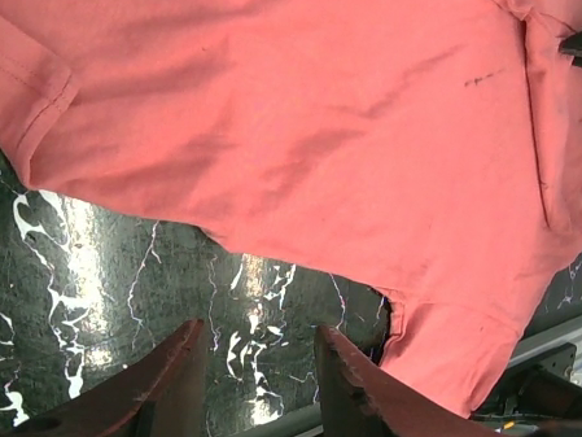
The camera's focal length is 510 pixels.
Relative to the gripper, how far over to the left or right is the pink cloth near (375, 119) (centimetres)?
Roughly 7.7 cm right for the pink cloth near (375, 119).
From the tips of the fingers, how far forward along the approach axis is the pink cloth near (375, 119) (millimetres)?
Still 228 mm.
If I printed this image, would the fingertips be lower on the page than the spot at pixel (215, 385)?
No.
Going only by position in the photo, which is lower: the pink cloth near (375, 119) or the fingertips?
The fingertips are lower in the photo.
